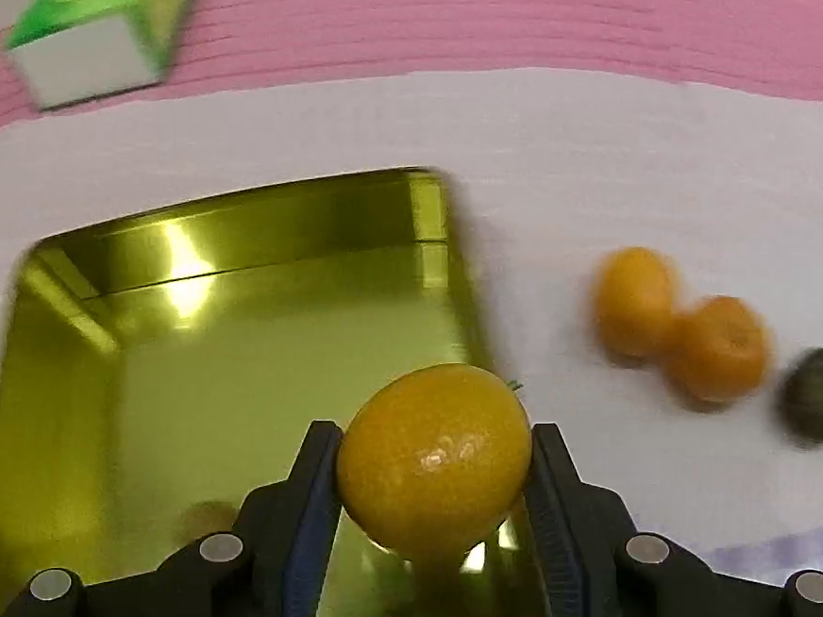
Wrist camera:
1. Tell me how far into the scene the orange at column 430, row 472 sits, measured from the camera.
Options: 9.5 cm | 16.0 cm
9.5 cm
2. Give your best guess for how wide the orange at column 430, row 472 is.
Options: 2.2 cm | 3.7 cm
3.7 cm
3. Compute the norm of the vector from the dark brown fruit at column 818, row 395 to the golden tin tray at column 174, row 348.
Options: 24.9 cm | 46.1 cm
24.9 cm
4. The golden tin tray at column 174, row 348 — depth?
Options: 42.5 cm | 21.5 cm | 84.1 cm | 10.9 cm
21.5 cm
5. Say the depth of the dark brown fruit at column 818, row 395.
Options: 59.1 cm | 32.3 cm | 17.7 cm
17.7 cm
